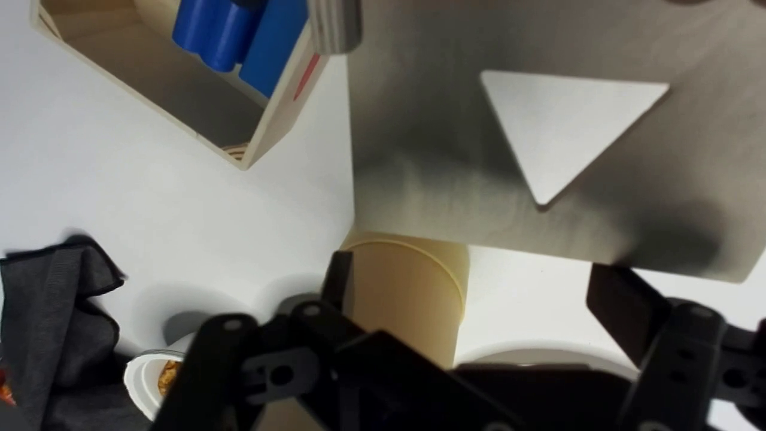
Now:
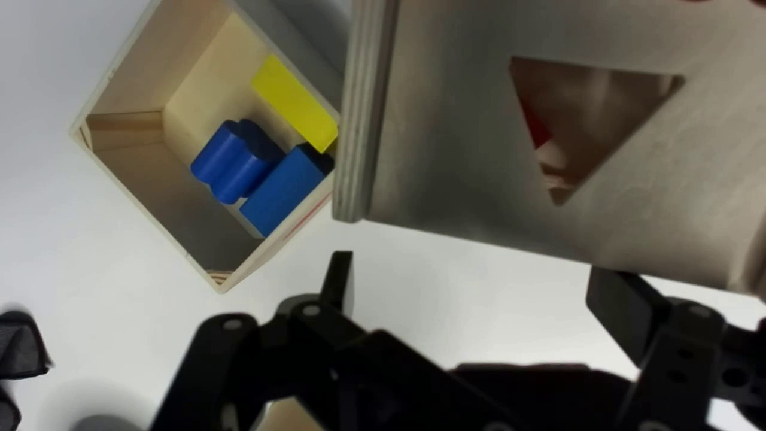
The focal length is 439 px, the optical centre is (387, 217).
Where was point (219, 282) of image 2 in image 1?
[238, 158]
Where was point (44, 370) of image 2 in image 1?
[120, 282]
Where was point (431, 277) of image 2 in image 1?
hidden
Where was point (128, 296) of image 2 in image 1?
[167, 198]
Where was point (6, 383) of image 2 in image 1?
[94, 299]
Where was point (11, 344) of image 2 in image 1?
[83, 265]
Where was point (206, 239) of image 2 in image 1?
[214, 116]
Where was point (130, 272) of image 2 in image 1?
[160, 175]
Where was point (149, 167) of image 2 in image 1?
[131, 49]
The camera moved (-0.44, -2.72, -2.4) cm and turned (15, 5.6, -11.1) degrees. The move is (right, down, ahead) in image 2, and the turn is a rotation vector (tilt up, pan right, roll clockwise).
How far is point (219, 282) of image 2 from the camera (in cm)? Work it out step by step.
In image 1: (238, 158)
Lens distortion: small
With the camera's turn undone = (238, 158) rotated by (-15, -5.6, 11.1) degrees = (194, 240)
Disparity in y = 240 - 282 = -42 px
Pixels from centre = 240 - 217 = 23 px
Depth = (focal length × move down - pixels from centre × move ahead) / disparity = (439 × (-2.72) - 23 × (-2.4)) / (-42) = (-1194.08 - (-55.2)) / (-42) = -1138.88 / (-42) = 27.1 cm
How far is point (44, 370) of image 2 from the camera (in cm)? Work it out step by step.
In image 1: (120, 282)
Lens distortion: small
With the camera's turn undone = (120, 282) rotated by (-15, -5.6, 11.1) degrees = (17, 349)
Disparity in x = 17 - 44 = -27 px
Pixels from centre = 17 - 387 = -370 px
Depth = (focal length × move right - pixels from centre × move ahead) / disparity = (439 × (-0.44) - (-370) × (-2.4)) / (-27) = (-193.16 - 888) / (-27) = -1081.16 / (-27) = 40.0 cm
